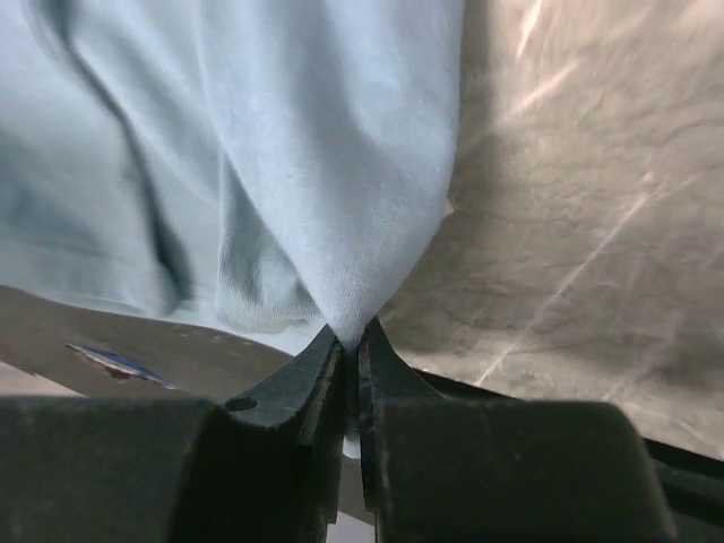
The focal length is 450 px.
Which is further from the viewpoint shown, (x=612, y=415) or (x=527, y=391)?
(x=527, y=391)

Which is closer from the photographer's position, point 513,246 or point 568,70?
point 568,70

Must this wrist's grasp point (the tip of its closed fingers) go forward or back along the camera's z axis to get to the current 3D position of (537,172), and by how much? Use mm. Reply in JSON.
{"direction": "back", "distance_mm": 21}

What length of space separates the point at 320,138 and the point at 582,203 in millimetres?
81

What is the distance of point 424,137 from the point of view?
0.429 feet

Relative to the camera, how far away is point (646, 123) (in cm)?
11.2

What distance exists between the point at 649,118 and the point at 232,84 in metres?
0.126

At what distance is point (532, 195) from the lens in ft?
0.433

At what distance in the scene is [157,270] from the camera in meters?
0.210

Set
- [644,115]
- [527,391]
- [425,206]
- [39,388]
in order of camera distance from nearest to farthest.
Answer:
[644,115], [425,206], [527,391], [39,388]

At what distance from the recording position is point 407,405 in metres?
0.034

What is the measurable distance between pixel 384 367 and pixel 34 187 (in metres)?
0.220

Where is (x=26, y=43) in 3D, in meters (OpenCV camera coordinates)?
(-0.141, -0.092, 0.180)

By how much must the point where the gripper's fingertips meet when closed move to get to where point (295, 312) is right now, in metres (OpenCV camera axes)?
(-0.024, -0.001, 0.025)

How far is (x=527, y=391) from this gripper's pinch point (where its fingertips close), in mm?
72

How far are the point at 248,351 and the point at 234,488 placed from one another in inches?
7.64

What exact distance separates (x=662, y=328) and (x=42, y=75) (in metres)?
0.254

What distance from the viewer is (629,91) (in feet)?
0.360

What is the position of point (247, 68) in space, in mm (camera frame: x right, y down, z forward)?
(-40, -65, 144)

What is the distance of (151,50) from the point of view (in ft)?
0.535

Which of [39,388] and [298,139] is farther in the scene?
[39,388]

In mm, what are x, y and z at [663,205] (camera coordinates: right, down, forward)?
(79, -17, 118)

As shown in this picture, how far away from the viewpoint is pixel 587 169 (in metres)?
0.122

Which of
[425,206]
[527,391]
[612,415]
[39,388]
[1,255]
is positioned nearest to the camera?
[612,415]

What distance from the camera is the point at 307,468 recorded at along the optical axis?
61mm

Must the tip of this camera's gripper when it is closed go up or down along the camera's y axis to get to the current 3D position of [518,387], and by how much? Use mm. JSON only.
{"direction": "down", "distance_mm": 26}

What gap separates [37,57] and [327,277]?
0.525ft
